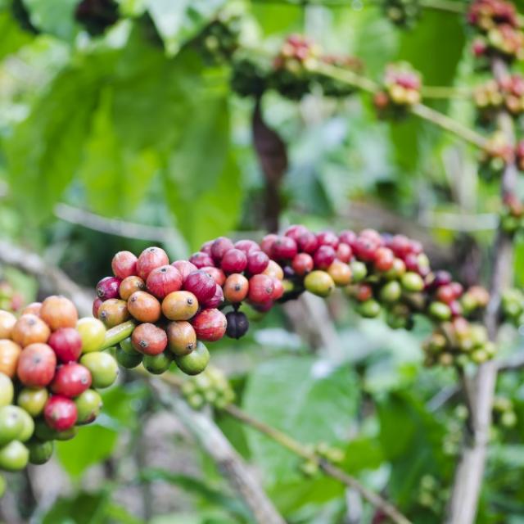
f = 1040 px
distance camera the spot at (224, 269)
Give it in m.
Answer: Along the camera's viewing axis, the spot at (224, 269) is 0.440 m out.
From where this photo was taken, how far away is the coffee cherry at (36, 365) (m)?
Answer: The estimated depth of the coffee cherry at (36, 365) from the camera is 0.359 m.
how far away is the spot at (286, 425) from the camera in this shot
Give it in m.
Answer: The depth of the spot at (286, 425) is 0.756 m.
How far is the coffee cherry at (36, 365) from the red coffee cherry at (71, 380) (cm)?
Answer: The segment joining the coffee cherry at (36, 365) and the red coffee cherry at (71, 380) has a length of 1.4 cm.
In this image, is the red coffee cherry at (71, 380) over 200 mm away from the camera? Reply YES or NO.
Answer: YES
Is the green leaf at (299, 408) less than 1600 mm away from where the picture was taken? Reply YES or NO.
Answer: YES
